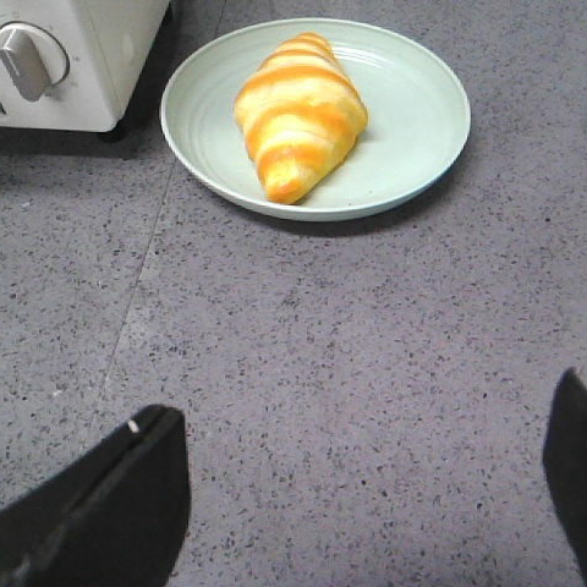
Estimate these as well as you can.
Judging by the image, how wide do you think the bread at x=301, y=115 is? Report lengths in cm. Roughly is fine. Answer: 8
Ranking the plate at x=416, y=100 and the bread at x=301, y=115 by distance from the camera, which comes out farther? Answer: plate
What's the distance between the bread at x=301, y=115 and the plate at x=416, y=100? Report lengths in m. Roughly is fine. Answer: 0.10
